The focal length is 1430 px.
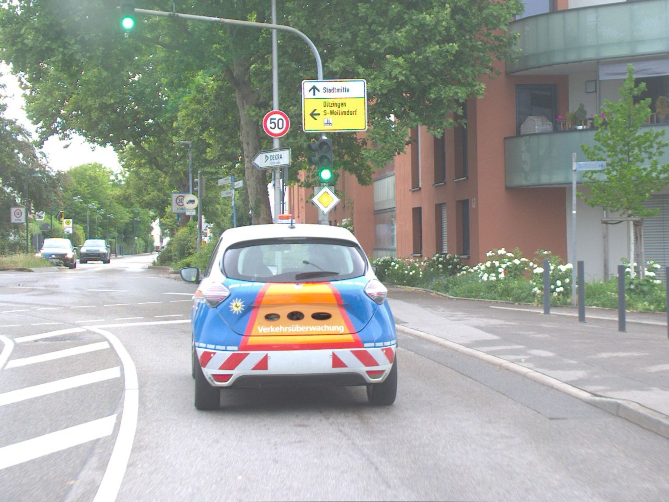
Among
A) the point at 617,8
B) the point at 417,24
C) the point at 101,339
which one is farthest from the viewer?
the point at 617,8

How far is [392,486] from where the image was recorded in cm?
849

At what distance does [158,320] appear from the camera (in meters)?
24.3

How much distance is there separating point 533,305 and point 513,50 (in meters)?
8.55

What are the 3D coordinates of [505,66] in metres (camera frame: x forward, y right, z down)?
(36.28, 4.33, -4.65)

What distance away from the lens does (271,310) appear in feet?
36.7

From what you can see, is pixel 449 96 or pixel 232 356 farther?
pixel 449 96

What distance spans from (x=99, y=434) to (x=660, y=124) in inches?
951

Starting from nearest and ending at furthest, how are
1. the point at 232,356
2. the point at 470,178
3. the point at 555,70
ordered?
the point at 232,356
the point at 555,70
the point at 470,178

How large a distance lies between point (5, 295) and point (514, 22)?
12872 millimetres

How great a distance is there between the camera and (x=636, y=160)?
27.3 metres

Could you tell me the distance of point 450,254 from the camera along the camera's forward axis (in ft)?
124

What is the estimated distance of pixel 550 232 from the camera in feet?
120

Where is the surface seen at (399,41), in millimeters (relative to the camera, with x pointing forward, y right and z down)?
(30775, 1389, -4469)

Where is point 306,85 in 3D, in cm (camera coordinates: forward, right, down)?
(3368, -66, -386)

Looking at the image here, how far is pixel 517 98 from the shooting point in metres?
36.4

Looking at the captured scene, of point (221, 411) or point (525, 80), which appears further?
point (525, 80)

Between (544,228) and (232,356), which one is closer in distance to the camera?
(232,356)

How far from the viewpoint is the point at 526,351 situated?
16.5 m

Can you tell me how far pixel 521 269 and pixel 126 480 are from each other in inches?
835

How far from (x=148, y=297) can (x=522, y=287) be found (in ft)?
26.5

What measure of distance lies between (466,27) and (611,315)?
10.2m

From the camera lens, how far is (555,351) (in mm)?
16565
